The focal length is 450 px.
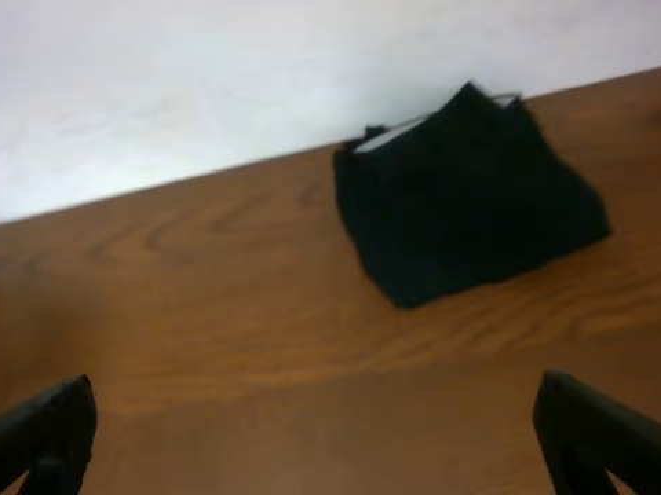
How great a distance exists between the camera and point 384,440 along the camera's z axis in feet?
1.555

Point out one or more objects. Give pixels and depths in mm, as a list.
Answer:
- black shorts (467,193): 561 mm

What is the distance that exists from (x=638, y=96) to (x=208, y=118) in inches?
23.38

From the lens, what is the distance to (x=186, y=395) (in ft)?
1.753

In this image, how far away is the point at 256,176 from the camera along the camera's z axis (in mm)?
683

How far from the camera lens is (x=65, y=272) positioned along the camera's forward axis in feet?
2.159

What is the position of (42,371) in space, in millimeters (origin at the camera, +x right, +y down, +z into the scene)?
(-391, 169, 584)

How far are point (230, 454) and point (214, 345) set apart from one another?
13.1 cm

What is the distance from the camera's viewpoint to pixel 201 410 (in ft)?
1.715

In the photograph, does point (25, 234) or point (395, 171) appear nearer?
point (395, 171)

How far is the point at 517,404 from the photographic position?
0.468 m

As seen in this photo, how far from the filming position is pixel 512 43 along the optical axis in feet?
1.886

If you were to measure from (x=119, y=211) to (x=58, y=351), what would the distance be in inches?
9.04

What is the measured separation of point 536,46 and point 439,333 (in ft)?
1.281

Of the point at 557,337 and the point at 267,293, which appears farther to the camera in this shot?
the point at 267,293

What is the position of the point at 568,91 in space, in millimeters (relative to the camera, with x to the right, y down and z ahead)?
(342, -226, 655)

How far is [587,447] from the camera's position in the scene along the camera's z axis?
0.253ft

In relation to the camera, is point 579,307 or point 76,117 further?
point 76,117
